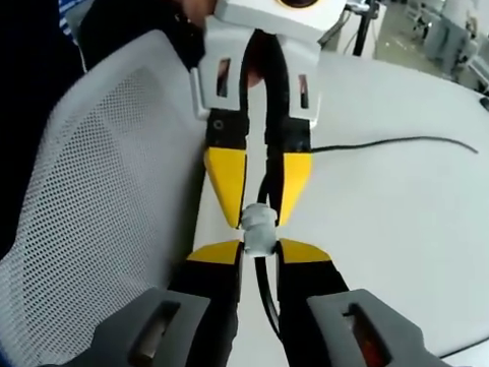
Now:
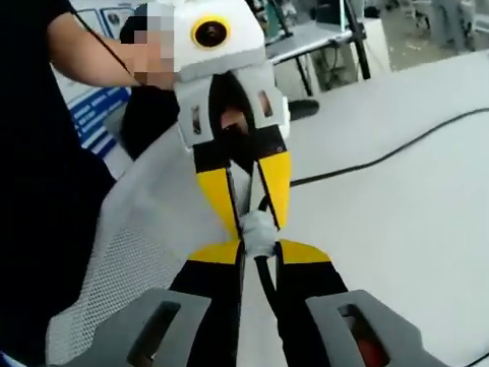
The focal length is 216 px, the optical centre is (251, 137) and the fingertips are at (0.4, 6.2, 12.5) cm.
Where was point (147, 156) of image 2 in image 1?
[108, 69]
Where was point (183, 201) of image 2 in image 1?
[140, 132]
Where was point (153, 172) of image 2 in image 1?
[109, 88]
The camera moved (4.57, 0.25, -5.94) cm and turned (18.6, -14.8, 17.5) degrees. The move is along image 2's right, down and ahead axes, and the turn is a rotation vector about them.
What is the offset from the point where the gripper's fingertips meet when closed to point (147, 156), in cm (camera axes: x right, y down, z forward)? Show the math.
Match in image 1: (108, 69)
Lens distortion: too large to triangulate
Depth ≈ 28.7 cm
Right of the camera ≈ -15.1 cm
Down from the camera ≈ 2.8 cm
Offset = (right, down, depth) − fingertips = (-15.1, 2.8, 28.7) − (0.4, 6.2, 12.5) = (-15.5, -3.4, 16.2) cm
Between the fingers? no
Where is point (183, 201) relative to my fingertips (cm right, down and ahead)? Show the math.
Match in image 1: (140, 132)
Lens distortion: too large to triangulate
Depth ≈ 28.7 cm
Right of the camera ≈ -9.7 cm
Down from the camera ≈ 9.2 cm
Offset = (right, down, depth) − fingertips = (-9.7, 9.2, 28.7) − (0.4, 6.2, 12.5) = (-10.1, 3.0, 16.2) cm
Between the fingers? no
